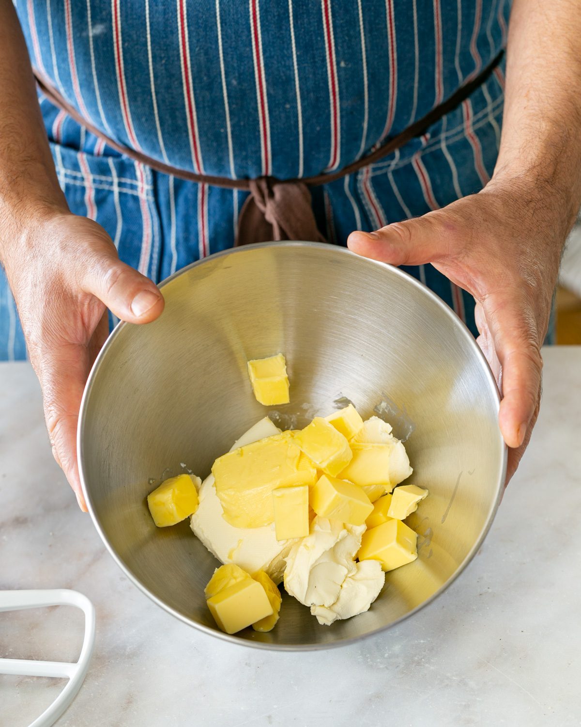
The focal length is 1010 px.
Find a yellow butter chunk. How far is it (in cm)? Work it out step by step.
Pixel: (258, 478)
Edges: (222, 509), (298, 446)
Span in the image = sqrt((298 - 222)^2 + (509 - 446)^2) = 99 px
Actual span ≈ 5.3 cm
Depth = focal length * actual span / span in the image = 1010 * 5.3 / 99 = 54.1 cm
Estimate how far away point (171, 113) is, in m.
0.645
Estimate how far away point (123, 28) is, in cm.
62.7
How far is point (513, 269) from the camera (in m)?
0.545
